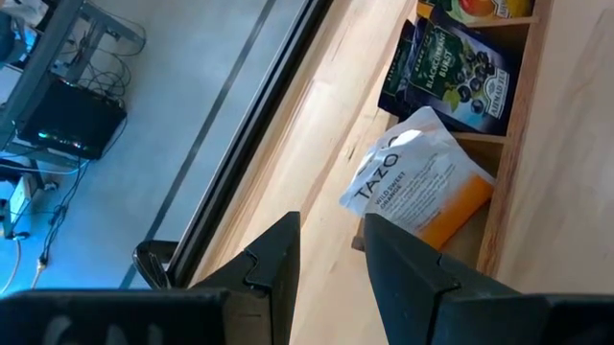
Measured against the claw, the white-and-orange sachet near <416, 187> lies right.
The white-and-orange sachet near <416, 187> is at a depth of 19.0 centimetres.
